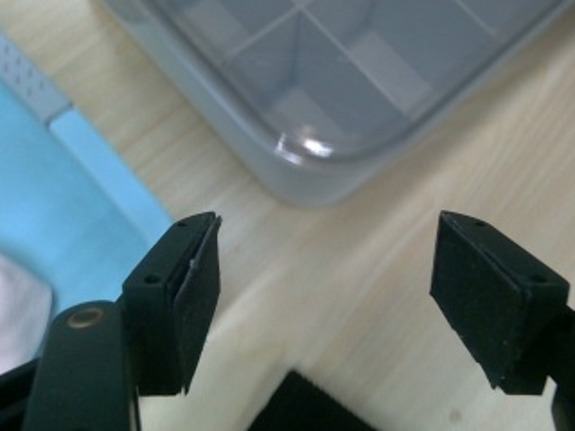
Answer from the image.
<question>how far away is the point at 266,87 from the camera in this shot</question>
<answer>0.225 m</answer>
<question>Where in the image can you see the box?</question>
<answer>331,81</answer>
